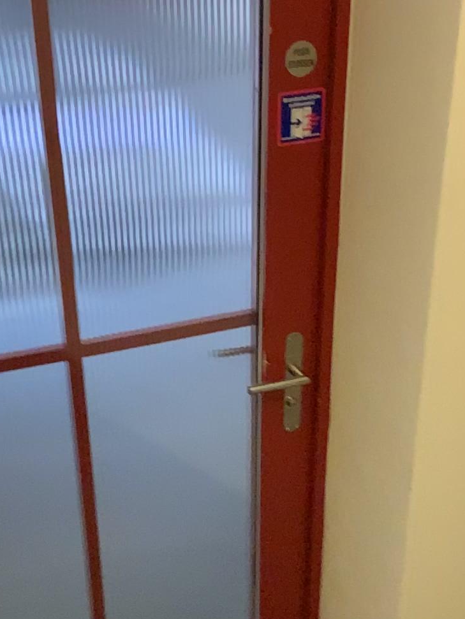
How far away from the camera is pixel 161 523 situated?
3.22 meters

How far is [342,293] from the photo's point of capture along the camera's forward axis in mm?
1902

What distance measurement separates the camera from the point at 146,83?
118 inches

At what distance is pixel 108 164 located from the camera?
3.17 metres

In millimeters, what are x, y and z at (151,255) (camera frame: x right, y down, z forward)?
(-261, -172, 3295)

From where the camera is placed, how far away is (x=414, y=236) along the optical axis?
5.69ft

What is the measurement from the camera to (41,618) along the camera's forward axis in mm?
2829

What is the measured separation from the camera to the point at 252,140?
2.29 metres

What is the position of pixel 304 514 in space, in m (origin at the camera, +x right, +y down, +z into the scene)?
(0.16, 0.45, 2.23)

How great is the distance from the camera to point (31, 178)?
3612mm

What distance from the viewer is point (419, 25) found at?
1.62m

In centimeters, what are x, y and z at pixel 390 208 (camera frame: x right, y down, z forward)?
(27, -17, 177)

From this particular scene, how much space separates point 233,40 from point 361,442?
1.26m

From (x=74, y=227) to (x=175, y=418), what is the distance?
71 cm
